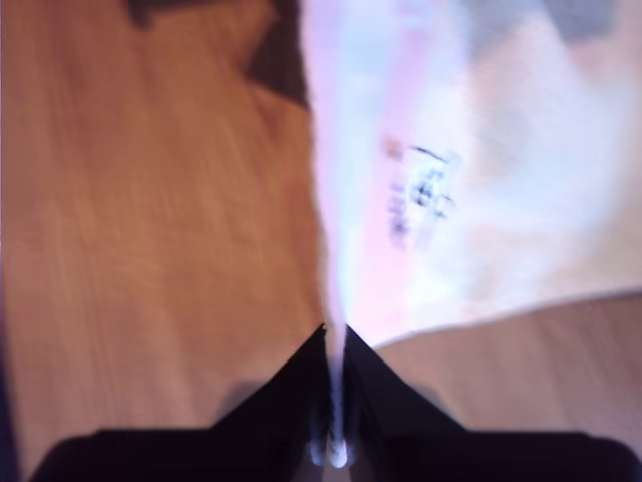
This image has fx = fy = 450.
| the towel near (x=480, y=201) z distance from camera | 161mm |
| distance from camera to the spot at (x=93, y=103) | 159mm |
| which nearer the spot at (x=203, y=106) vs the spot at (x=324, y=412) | the spot at (x=324, y=412) |
